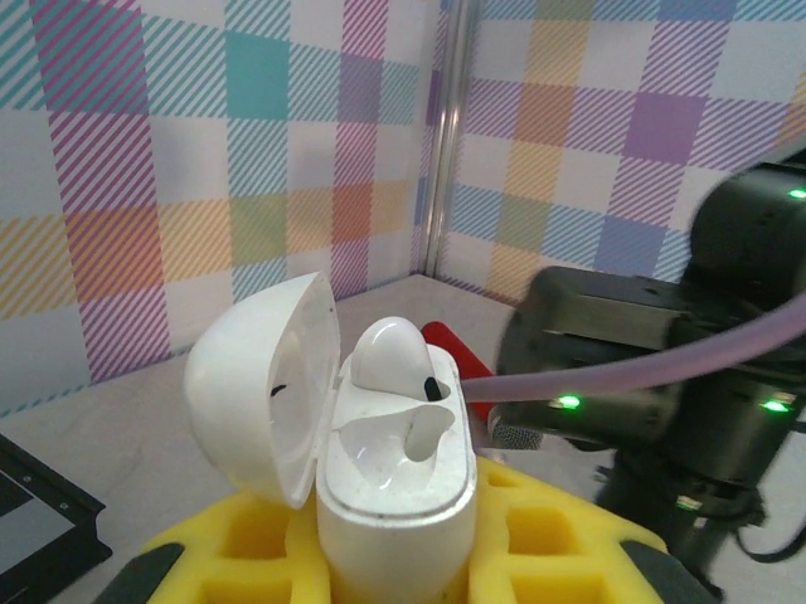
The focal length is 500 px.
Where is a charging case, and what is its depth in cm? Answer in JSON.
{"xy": [270, 352], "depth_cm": 5.8}
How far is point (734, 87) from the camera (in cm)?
62.4
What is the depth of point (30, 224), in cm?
42.6
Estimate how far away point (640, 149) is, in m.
0.706
